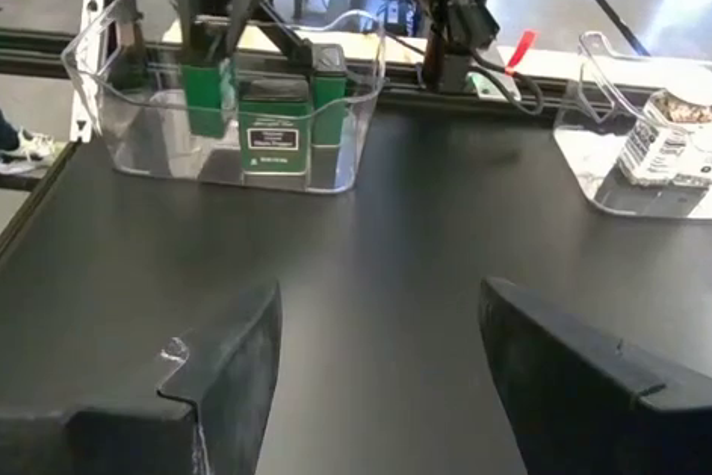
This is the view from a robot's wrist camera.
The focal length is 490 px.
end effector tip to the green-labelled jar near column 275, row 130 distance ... 13 in
